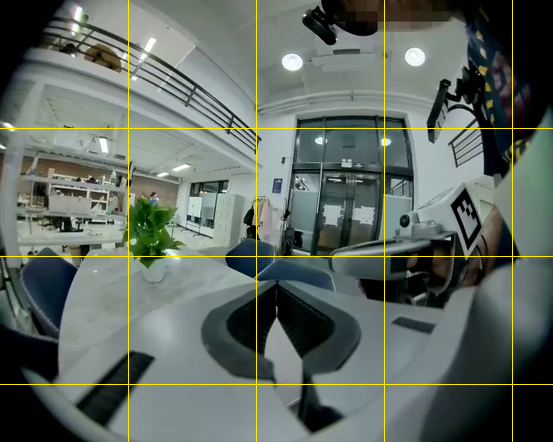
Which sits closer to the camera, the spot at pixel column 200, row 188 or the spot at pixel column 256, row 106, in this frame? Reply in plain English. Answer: The spot at pixel column 256, row 106.
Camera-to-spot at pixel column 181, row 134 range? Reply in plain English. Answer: 1.96 meters or so.
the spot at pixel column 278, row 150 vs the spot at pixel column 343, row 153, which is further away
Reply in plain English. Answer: The spot at pixel column 278, row 150 is the more distant one.
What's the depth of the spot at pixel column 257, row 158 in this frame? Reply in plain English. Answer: Its depth is about 3.97 meters.
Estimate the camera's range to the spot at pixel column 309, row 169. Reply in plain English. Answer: It's roughly 3.76 meters from the lens.
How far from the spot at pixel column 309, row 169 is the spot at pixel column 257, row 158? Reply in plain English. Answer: Just about 1.71 meters.
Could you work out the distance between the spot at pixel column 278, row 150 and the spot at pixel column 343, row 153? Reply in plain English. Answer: My estimate is 2.02 meters.
